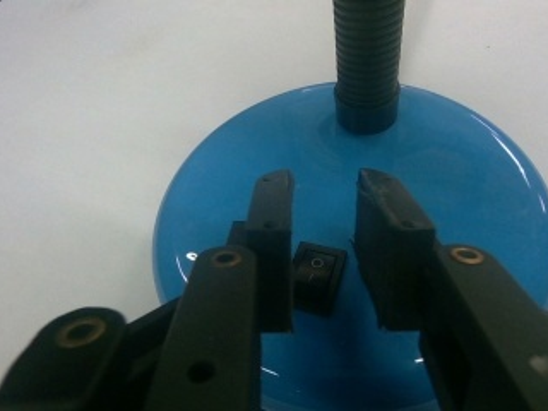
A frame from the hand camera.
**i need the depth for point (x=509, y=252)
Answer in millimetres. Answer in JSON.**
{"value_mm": 103}

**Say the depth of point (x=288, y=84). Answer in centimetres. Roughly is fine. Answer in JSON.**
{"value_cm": 21}

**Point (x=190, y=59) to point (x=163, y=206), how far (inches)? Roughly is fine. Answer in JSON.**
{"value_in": 6}

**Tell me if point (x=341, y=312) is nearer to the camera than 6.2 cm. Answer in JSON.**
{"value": false}

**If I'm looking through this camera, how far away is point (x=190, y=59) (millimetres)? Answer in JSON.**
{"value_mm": 243}

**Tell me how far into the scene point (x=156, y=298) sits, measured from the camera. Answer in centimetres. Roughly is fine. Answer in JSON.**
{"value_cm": 14}

